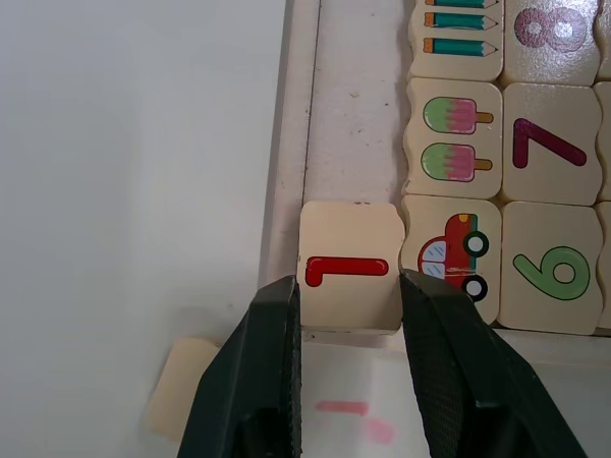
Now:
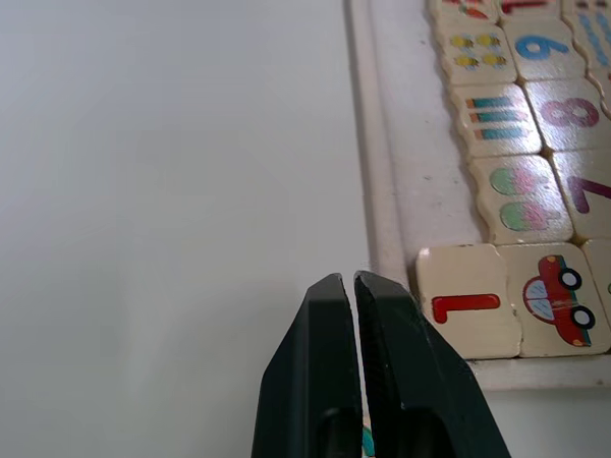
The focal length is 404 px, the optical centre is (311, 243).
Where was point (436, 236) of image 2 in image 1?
[346, 171]
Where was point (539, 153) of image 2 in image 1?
[494, 81]
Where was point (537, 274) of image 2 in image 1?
[442, 233]
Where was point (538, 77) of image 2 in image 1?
out of view
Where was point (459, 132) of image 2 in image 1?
[408, 37]
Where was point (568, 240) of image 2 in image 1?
[490, 198]
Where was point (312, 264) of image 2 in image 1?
[200, 185]
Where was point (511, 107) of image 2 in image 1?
[480, 10]
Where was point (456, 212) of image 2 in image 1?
[375, 144]
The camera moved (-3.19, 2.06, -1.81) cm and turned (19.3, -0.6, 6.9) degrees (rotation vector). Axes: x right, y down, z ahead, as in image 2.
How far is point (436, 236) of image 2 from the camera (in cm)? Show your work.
Same point in image 1: (346, 171)
Lens distortion: small
Without the rotation = (346, 171) rotated by (-19.3, 0.6, -6.9) degrees = (349, 304)
Shift in x = 349 − 436 = -87 px
Pixels from centre = 349 − 311 = 38 px
Depth = (focal length × move right − pixels from centre × move ahead) ÷ shift = (404 × (-3.19) − 38 × (-1.81)) ÷ (-87) = (-1288.76 − (-68.78)) ÷ (-87) = -1219.98 ÷ (-87) = 14.0 cm
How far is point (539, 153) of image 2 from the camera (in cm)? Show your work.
Same point in image 1: (494, 81)
Lens distortion: small
Without the rotation = (494, 81) rotated by (-19.3, 0.6, -6.9) degrees = (473, 205)
Shift in x = 473 − 539 = -66 px
Pixels from centre = 473 − 311 = 162 px
Depth = (focal length × move right − pixels from centre × move ahead) ÷ shift = (404 × (-3.19) − 162 × (-1.81)) ÷ (-66) = (-1288.76 − (-293.22)) ÷ (-66) = -995.54 ÷ (-66) = 15.1 cm
